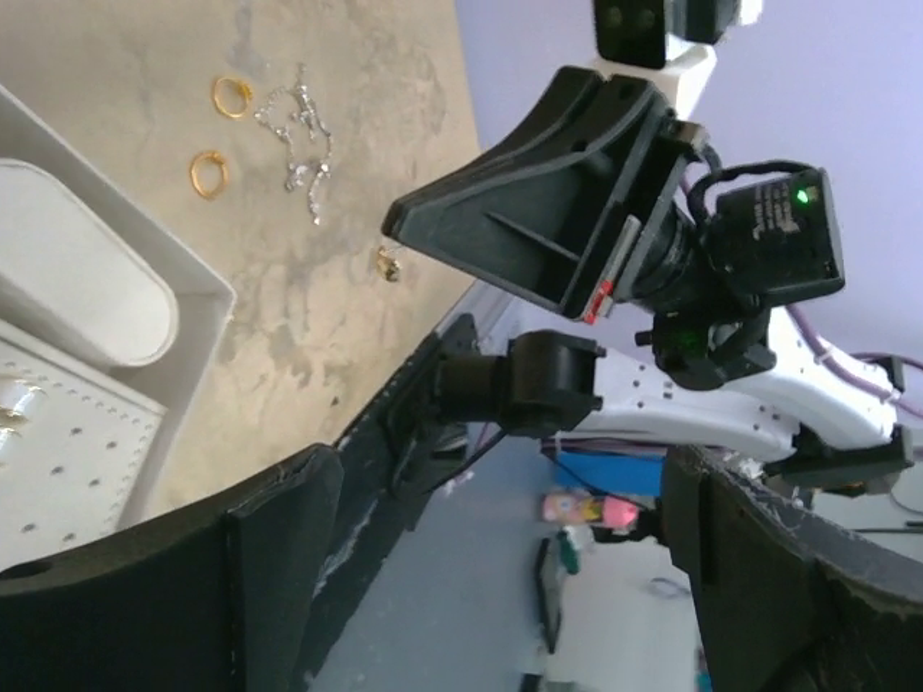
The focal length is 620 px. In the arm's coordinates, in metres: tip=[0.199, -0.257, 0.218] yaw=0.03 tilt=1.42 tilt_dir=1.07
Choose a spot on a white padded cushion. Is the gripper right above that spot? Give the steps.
White padded cushion: pixel (20, 251)
Where the gripper would land: (88, 455)
Gap right in the picture ≈ -0.032 m
Gap up in the picture ≈ 0.052 m
Picture right, in the arm's axes = (cos(yaw), sin(yaw)) = (cos(0.03), sin(0.03)) = (1.000, 0.030)
Picture up, in the arm's axes = (-sin(yaw), cos(yaw)) = (-0.030, 1.000)
Move = gap right * picture right + gap up * picture up = -0.032 * (1.000, 0.030) + 0.052 * (-0.030, 1.000) = (-0.034, 0.051) m
New position = tip + move = (0.199, -0.257) + (-0.034, 0.051) = (0.165, -0.206) m
Length of the move = sqrt((-0.034)^2 + 0.051^2) = 0.061 m
Lined up (within 0.02 m)? 0.061 >= 0.02, so no
